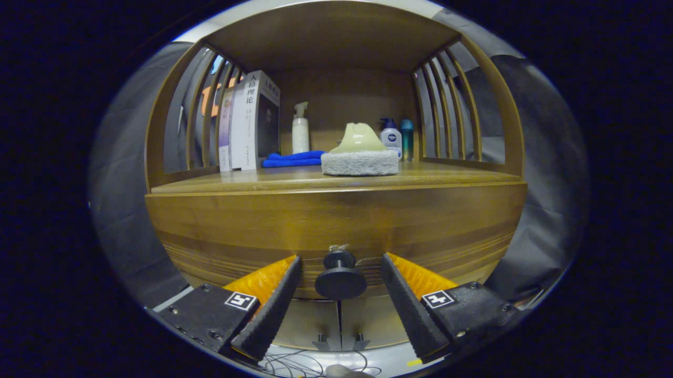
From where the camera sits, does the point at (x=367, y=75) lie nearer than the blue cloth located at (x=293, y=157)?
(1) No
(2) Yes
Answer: 1
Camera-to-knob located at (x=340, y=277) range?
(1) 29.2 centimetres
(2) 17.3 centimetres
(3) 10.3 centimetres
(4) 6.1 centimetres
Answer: 3
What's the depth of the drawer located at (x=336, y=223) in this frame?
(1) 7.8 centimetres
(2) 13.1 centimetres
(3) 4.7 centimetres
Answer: 2
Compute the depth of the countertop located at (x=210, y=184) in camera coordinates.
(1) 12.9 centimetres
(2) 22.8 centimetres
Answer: 1
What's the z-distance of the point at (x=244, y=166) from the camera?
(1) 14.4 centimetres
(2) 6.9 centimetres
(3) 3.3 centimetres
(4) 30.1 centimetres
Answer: 4
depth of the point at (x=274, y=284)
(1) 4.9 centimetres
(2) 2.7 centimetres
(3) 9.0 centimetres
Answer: 3
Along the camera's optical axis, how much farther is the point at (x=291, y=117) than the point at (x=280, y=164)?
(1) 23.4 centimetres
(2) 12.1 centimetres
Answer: 2
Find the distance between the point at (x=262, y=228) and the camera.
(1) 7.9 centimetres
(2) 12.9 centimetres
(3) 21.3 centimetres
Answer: 2
